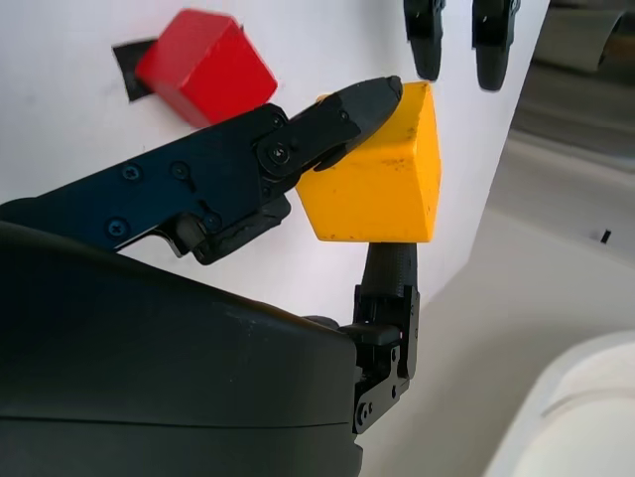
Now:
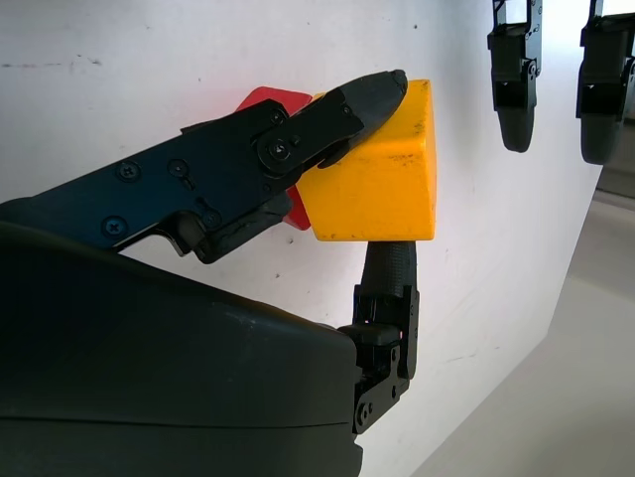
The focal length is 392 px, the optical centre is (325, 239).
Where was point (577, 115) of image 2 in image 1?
[473, 46]
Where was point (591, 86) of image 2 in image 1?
[484, 20]
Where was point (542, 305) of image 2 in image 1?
[463, 231]
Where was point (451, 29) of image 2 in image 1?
out of view
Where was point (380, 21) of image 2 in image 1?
out of view
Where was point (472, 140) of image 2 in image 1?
[393, 71]
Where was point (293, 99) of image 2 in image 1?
[215, 19]
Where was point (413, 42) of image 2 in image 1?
out of view
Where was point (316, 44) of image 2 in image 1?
out of view
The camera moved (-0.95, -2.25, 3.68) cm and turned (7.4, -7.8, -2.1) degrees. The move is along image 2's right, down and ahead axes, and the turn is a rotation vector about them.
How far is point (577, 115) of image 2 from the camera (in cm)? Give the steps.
In image 1: (473, 46)
Lens distortion: small
Corrected for the turn = (473, 46) rotated by (-7.4, 7.8, 2.1) degrees = (534, 102)
Disparity in x = 534 − 577 = -43 px
Pixels from centre = 534 − 325 = 209 px
Depth = (focal length × move right − pixels from centre × move ahead) ÷ disparity = (392 × (-0.95) − 209 × 3.68) ÷ (-43) = (-372.4 − 769.12) ÷ (-43) = -1141.52 ÷ (-43) = 26.5 cm
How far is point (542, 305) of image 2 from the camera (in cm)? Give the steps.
In image 1: (463, 231)
Lens distortion: small
Corrected for the turn = (463, 231) rotated by (-7.4, 7.8, 2.1) degrees = (527, 289)
Disparity in y = 289 − 305 = -16 px
Pixels from centre = 289 − 239 = 50 px
Depth = (focal length × move down − pixels from centre × move ahead) ÷ disparity = (392 × (-2.25) − 50 × 3.68) ÷ (-16) = (-882 − 184) ÷ (-16) = -1066 ÷ (-16) = 66.6 cm
